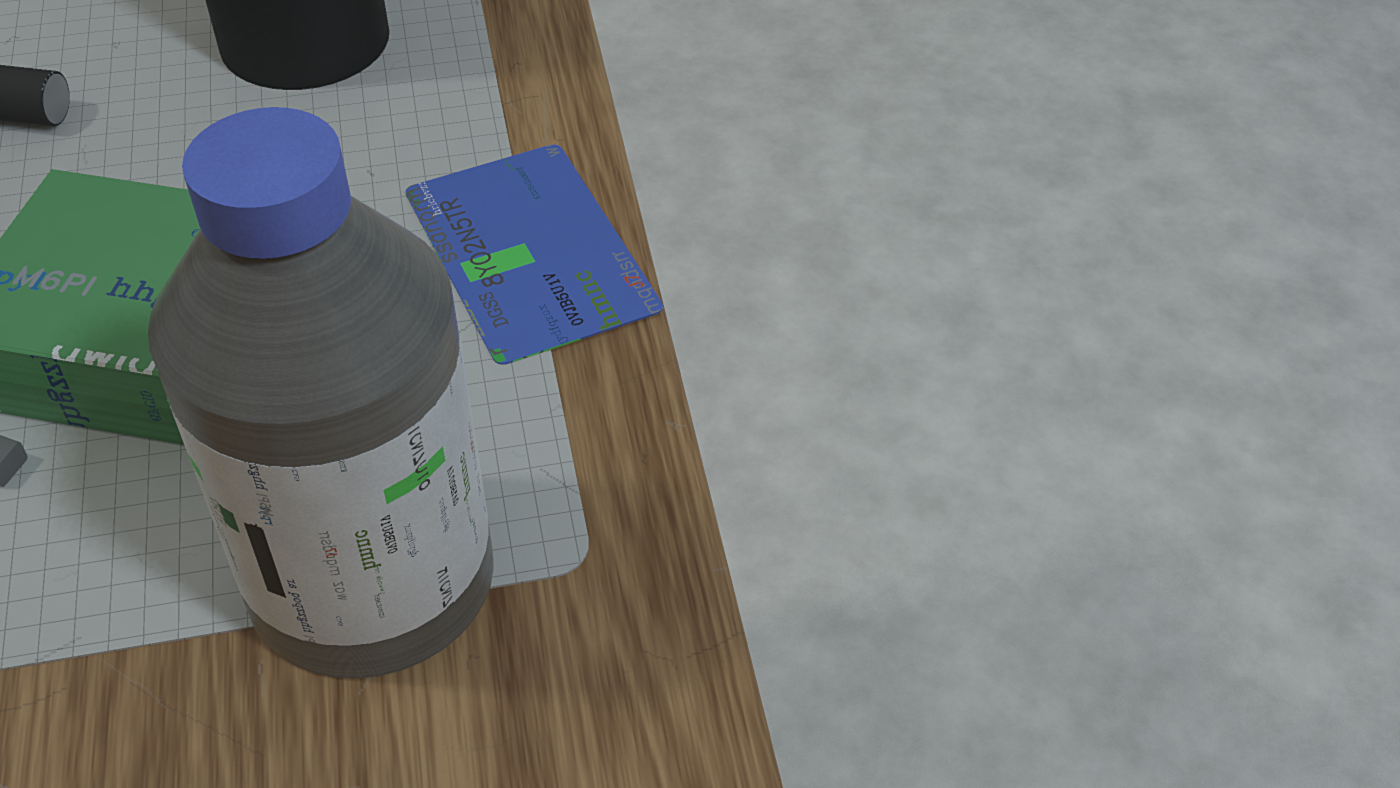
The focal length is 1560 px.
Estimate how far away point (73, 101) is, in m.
0.534
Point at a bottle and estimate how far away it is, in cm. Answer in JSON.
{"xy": [323, 403], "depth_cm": 31.3}
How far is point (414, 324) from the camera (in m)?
0.323
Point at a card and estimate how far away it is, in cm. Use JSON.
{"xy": [531, 253], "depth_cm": 48.4}
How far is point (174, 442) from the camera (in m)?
0.433
